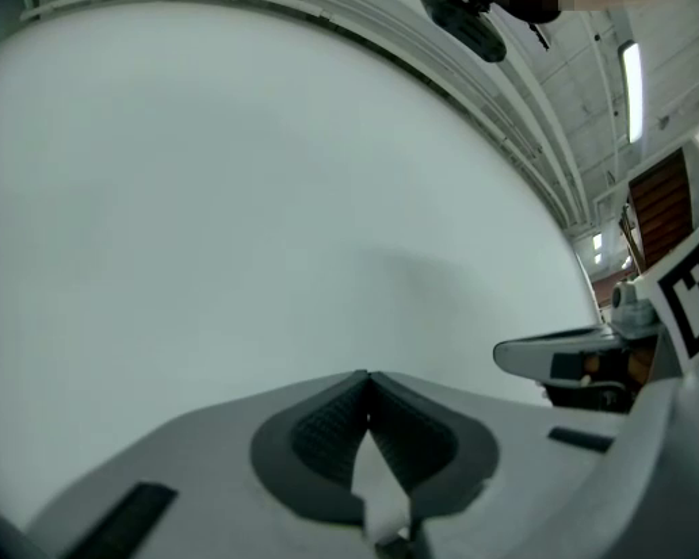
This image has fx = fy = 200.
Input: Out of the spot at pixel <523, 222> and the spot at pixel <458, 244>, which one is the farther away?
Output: spot at pixel <523, 222>
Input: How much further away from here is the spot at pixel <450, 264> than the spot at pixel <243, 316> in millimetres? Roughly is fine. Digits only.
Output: 120
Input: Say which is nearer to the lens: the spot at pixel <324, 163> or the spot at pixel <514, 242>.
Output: spot at pixel <324, 163>
